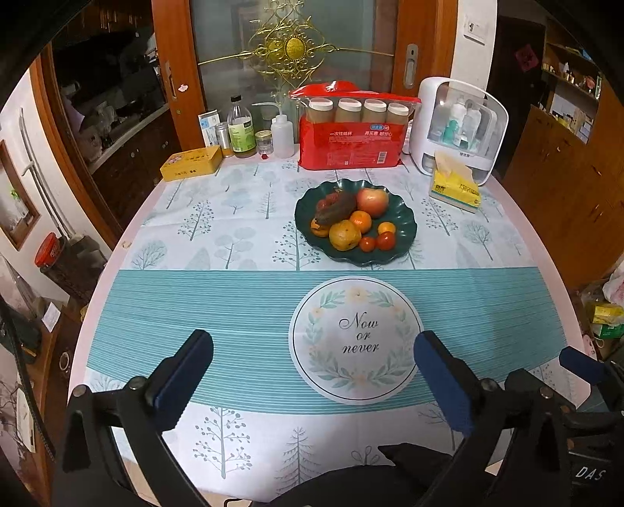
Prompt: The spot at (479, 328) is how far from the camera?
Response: 325mm

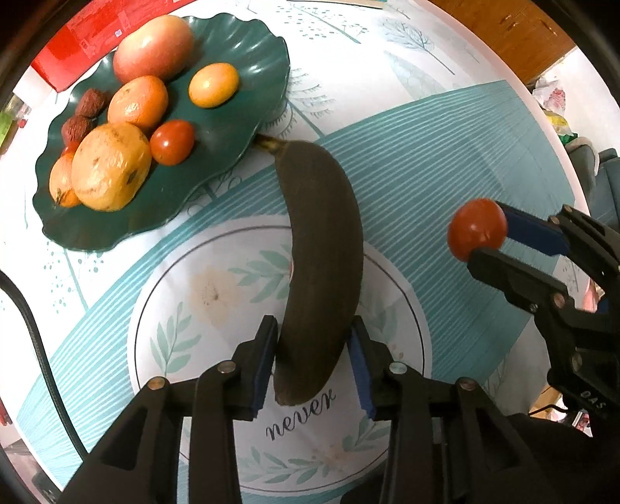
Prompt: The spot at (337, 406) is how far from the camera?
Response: 128mm

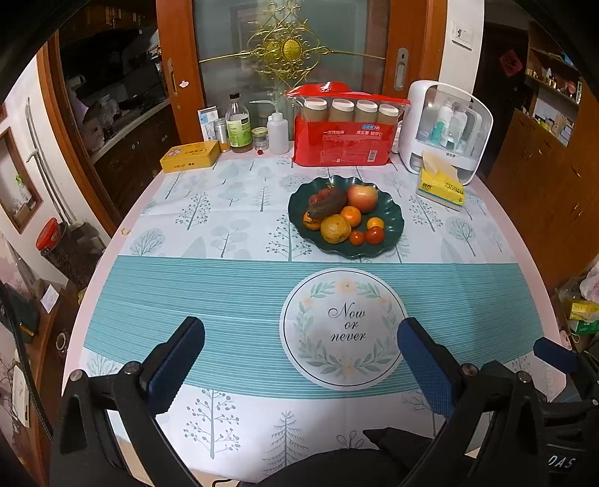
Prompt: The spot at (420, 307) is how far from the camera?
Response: 346mm

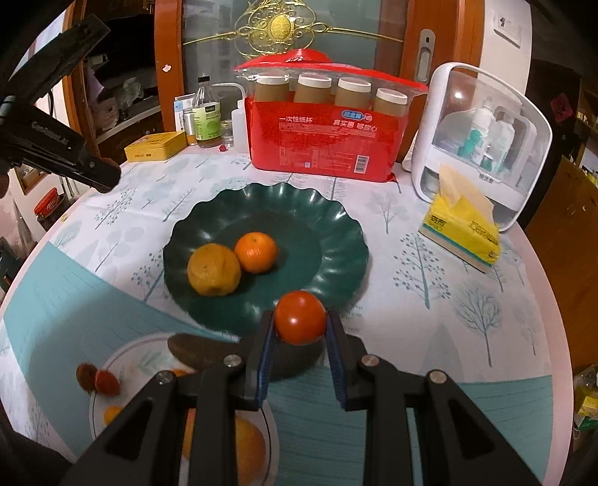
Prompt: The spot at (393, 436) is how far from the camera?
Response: 41mm

